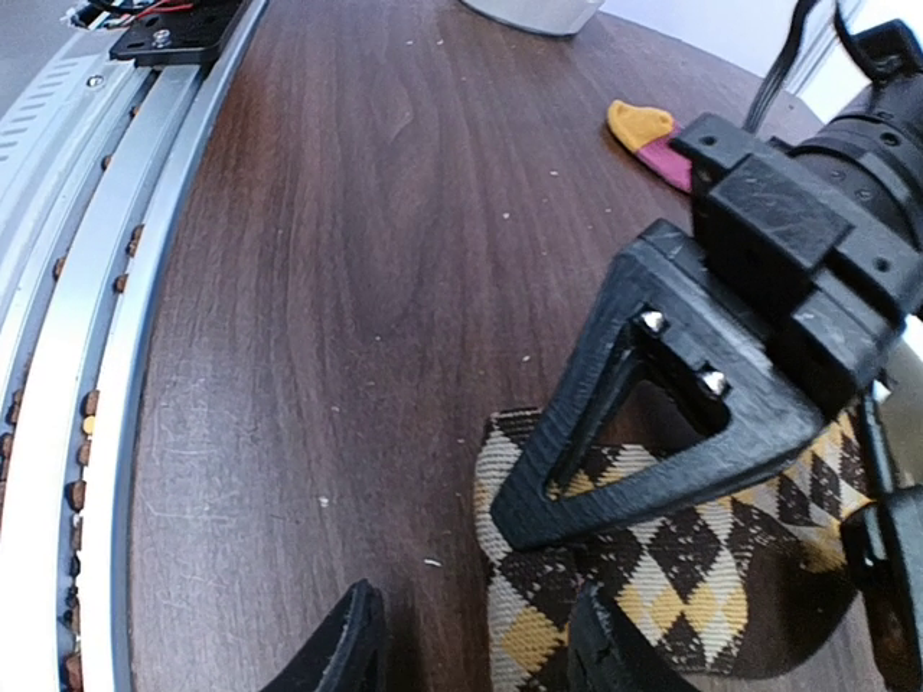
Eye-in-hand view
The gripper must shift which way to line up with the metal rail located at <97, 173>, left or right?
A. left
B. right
A
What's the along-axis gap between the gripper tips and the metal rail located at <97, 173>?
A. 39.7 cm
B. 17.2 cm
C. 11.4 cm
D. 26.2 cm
C
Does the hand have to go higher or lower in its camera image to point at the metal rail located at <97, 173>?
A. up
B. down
A
